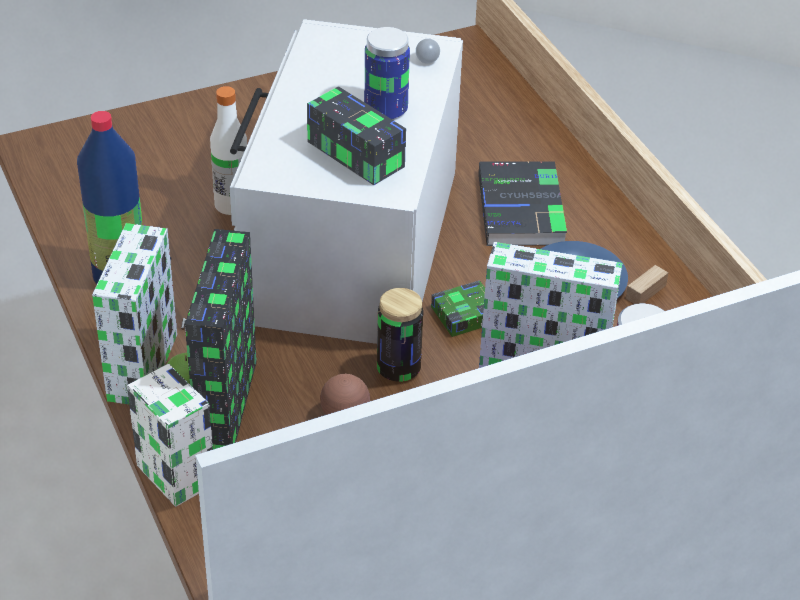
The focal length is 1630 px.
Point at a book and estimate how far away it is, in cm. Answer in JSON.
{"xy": [521, 203], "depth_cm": 275.2}
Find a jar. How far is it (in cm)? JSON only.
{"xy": [399, 334], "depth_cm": 240.0}
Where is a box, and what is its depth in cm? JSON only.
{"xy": [460, 307], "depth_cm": 255.7}
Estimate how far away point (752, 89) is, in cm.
468.6
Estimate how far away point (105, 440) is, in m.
3.629
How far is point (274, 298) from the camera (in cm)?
250.8
